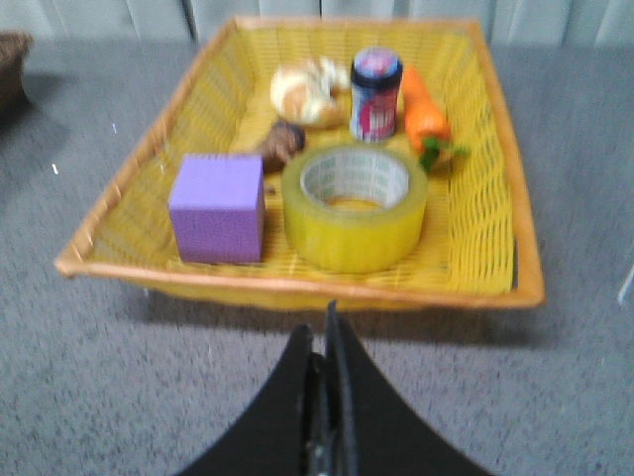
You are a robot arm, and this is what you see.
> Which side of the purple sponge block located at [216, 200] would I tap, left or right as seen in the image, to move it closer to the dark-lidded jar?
left
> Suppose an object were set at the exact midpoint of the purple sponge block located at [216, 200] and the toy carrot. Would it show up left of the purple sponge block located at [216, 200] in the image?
no
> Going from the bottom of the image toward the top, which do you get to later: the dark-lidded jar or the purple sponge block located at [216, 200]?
the dark-lidded jar
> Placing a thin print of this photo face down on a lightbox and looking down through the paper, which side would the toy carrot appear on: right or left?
left
